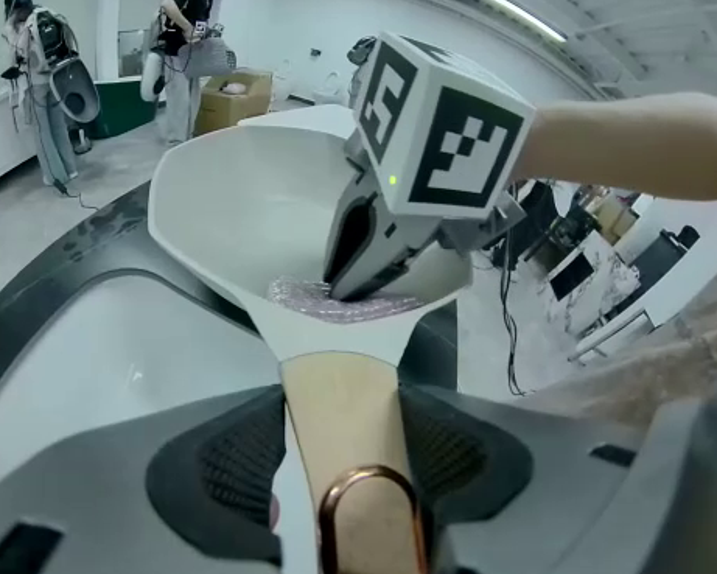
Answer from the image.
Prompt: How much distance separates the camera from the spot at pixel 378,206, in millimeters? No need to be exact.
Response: 159

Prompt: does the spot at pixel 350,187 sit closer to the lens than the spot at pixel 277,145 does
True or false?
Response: True.

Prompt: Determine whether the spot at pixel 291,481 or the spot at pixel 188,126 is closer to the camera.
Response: spot at pixel 291,481

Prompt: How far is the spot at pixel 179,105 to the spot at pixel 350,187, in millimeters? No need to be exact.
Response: 2325

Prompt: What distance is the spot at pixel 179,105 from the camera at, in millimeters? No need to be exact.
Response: 1296

